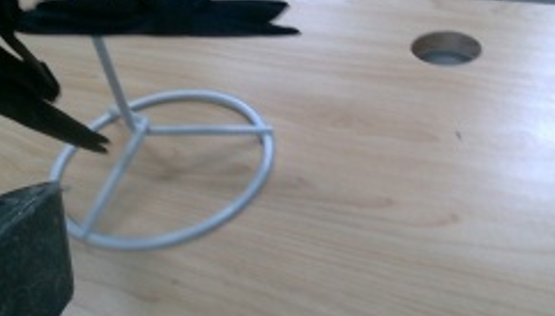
real distance the point at <337, 1> to the point at <206, 247>: 279 mm
depth of the point at <206, 247>: 253 mm
the point at <196, 19> z-depth: 209 mm
